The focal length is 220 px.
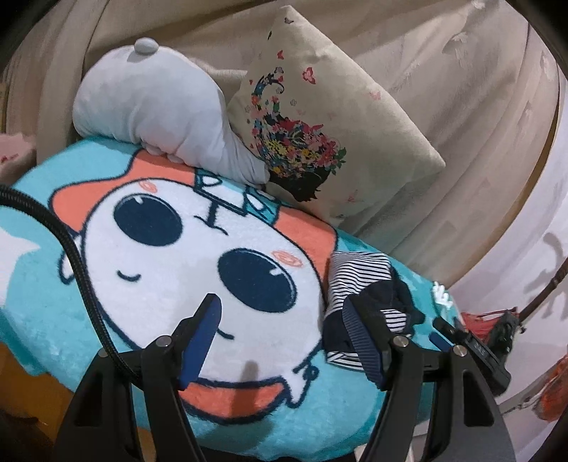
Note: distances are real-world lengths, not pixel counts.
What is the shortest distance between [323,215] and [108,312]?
39.0 cm

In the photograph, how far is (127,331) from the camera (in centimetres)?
14.1

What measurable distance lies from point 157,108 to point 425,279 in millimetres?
772

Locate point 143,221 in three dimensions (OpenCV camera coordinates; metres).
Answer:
(-0.172, -0.021, 0.230)

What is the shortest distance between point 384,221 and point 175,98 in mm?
493

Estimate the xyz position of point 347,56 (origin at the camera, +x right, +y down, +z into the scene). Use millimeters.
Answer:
(94, -261, 222)

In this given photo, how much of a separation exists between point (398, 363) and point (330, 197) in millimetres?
340

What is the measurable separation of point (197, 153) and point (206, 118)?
62 millimetres

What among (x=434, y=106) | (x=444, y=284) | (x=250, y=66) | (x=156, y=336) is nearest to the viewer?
(x=156, y=336)

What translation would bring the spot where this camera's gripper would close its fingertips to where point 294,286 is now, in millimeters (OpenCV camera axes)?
(16, 28, 152)

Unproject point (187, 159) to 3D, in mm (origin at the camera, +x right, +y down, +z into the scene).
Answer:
(-163, -136, 333)

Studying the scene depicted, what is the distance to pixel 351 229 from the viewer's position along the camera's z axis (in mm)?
493

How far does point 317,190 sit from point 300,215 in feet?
0.220

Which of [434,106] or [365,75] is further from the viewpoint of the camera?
[434,106]

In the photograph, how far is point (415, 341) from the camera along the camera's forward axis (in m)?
0.315

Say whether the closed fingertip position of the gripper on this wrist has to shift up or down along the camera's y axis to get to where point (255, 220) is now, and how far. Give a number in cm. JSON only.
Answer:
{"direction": "up", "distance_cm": 6.3}

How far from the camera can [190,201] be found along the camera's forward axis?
30.0 cm

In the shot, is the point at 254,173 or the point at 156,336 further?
the point at 254,173

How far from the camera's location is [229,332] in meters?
0.195

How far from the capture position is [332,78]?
0.234 meters

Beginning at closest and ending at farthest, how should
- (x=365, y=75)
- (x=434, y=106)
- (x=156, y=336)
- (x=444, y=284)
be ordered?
(x=156, y=336), (x=365, y=75), (x=434, y=106), (x=444, y=284)

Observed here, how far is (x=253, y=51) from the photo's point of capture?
31.0 centimetres

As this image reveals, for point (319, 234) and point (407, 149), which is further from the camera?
point (319, 234)

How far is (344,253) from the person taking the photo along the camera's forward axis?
0.334 meters

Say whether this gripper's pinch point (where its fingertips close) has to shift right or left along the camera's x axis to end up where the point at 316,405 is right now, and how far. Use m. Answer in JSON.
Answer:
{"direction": "right", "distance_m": 0.035}

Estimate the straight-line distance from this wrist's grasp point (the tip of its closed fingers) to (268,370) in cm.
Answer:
10.7

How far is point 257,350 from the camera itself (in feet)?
0.638
